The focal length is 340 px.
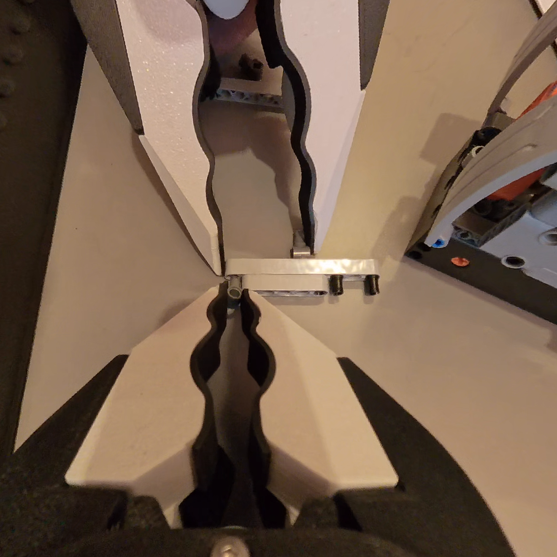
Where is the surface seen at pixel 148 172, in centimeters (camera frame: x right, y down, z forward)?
(-7.1, -5.4, 18.2)

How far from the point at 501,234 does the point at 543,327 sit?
0.224ft

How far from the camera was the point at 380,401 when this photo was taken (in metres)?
0.081

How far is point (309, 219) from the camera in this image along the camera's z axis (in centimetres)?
15.1

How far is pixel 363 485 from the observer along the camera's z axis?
6.1 centimetres

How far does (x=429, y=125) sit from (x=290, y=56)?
0.112 meters

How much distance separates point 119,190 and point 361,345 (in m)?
0.145

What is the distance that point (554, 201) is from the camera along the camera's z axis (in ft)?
0.367

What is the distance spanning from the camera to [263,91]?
0.653 feet

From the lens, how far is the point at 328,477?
62mm

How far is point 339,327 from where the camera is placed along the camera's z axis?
15.9cm

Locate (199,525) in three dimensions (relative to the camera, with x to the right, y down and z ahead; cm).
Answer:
(-3.2, 9.9, 11.9)

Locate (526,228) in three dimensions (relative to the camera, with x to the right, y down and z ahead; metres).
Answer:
(0.077, -0.014, 0.123)

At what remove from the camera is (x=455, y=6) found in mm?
244

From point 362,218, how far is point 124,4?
126mm

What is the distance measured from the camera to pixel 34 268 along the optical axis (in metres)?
0.149
